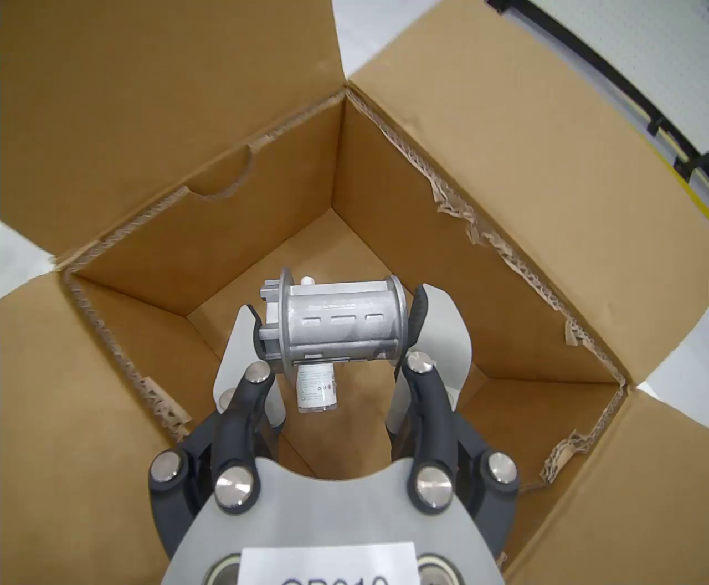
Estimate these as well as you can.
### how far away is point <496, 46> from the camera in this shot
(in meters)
0.180 meters

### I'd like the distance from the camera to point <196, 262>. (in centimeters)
23.5 centimeters

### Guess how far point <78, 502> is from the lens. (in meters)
0.113 meters

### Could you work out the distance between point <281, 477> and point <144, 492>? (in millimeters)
112 millimeters

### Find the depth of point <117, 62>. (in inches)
4.3 inches

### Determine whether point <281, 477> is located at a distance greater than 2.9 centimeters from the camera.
Yes

